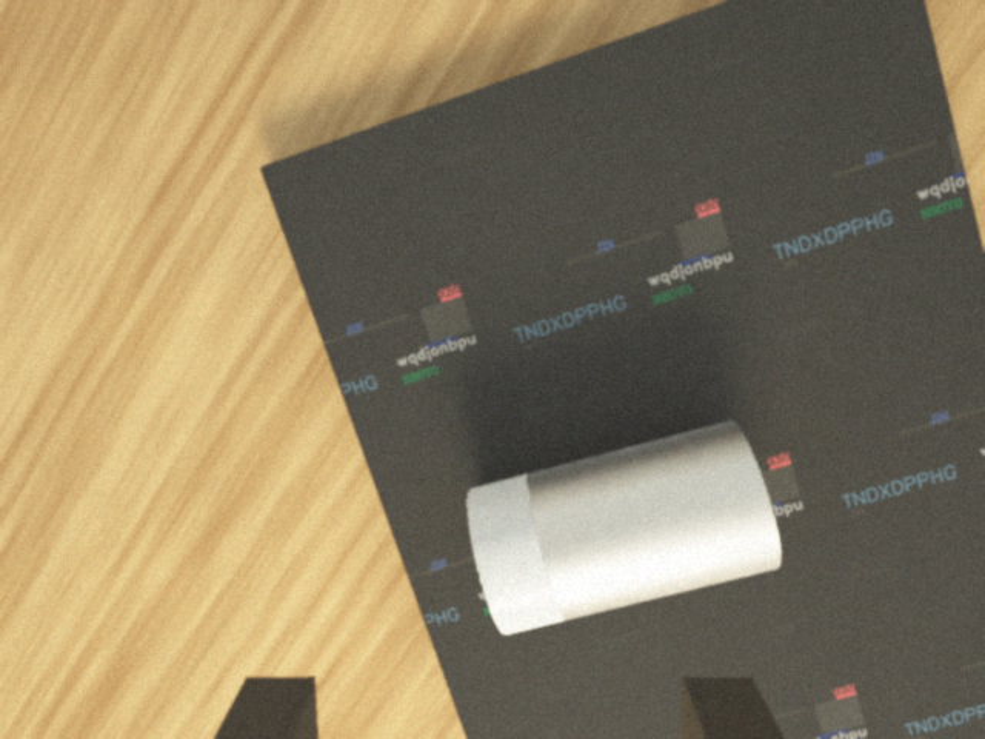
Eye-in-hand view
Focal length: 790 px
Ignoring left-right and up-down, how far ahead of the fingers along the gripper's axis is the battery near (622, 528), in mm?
Approximately 53 millimetres.
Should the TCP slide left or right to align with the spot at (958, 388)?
Hmm, right.
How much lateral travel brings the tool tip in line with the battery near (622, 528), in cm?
2.5 centimetres right.
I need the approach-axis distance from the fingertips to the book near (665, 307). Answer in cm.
8.7 centimetres from the fingertips.
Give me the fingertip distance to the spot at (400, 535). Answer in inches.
roughly 3.6 inches
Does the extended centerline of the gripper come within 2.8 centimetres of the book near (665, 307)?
nope
